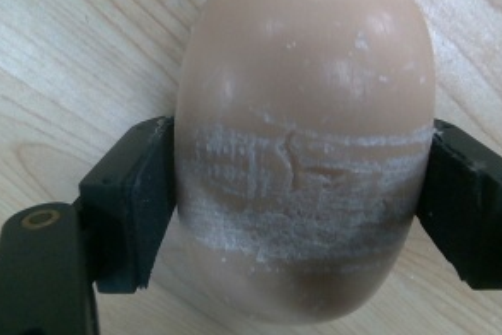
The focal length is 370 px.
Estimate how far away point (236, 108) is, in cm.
6.9
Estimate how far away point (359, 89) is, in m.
0.07
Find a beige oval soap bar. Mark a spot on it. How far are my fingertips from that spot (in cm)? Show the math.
Where the fingertips would meet: pixel (298, 158), depth ≈ 11.2 cm
Beige oval soap bar: pixel (303, 122), depth ≈ 6.8 cm
Forward = object depth − fingertip depth = 6.8 − 11.2 = -4.4 cm
Right of the fingertips ≈ -0.3 cm
Down from the fingertips ≈ -1.0 cm
Distance = √(forward² + right² + down²) = √((-4.4)² + (-0.3)² + (-1.0)²) = 4.5 cm
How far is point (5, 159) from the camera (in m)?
0.11
